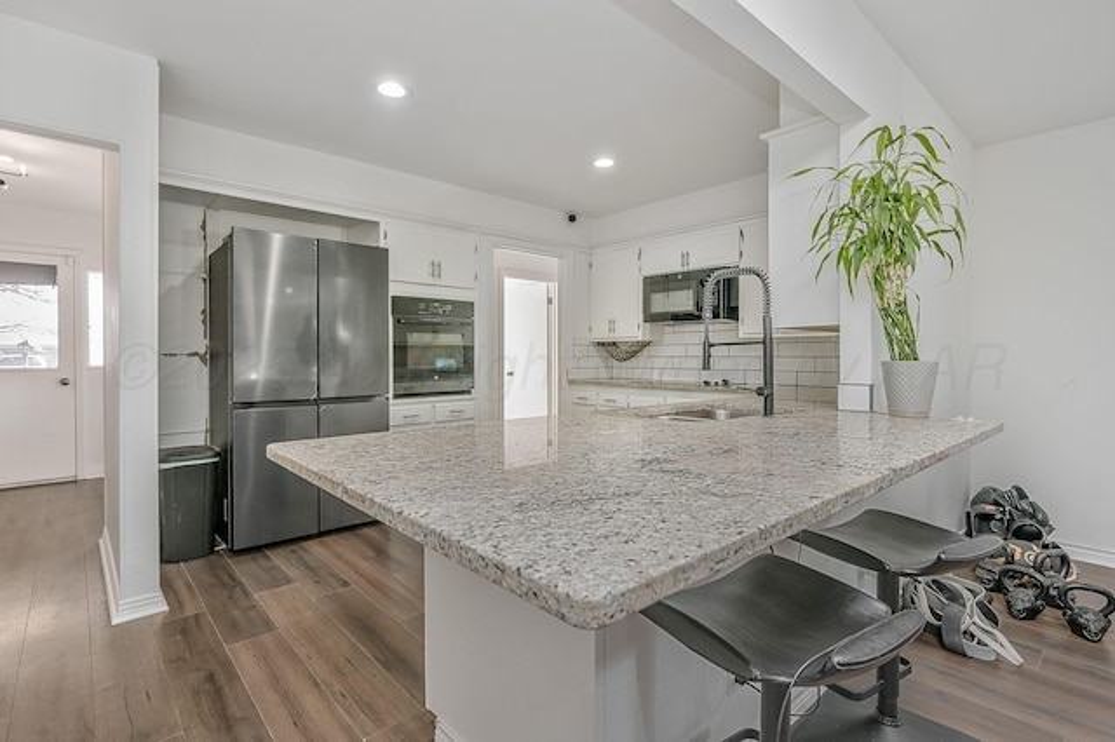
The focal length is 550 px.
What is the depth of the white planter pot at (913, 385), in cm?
204.7
